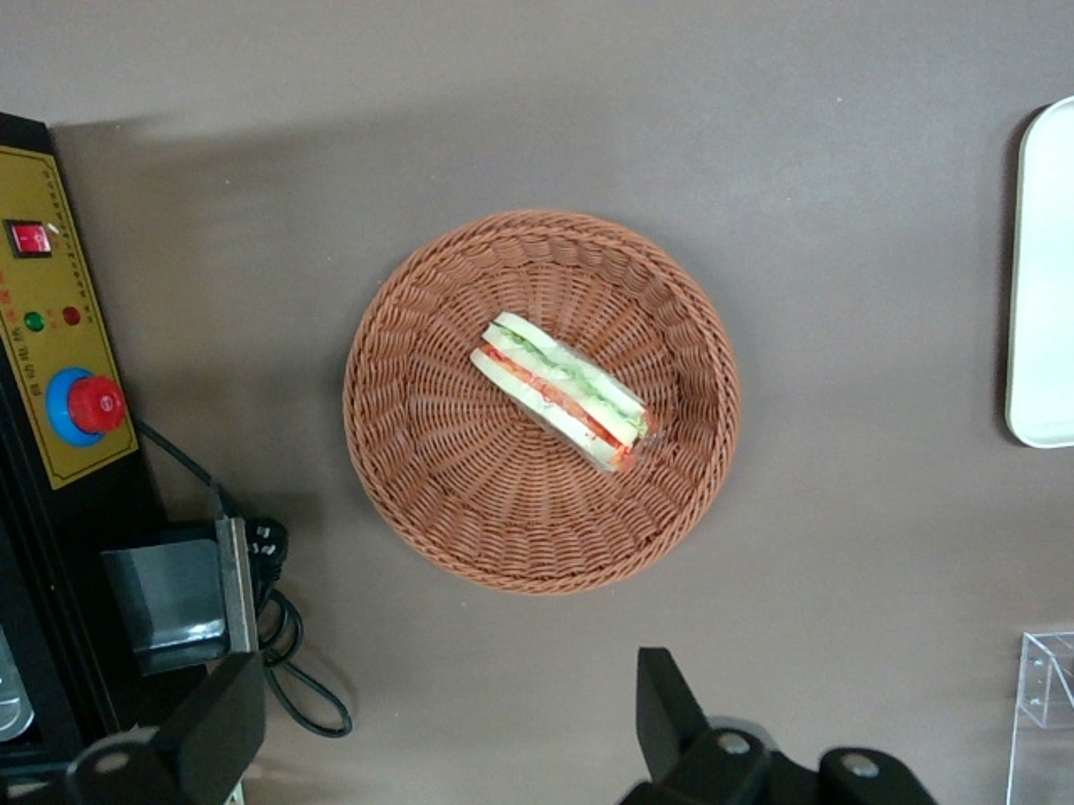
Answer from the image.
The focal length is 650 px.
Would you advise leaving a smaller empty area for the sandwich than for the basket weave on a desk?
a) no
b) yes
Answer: b
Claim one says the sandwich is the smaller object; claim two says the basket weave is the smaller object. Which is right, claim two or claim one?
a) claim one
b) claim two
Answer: a
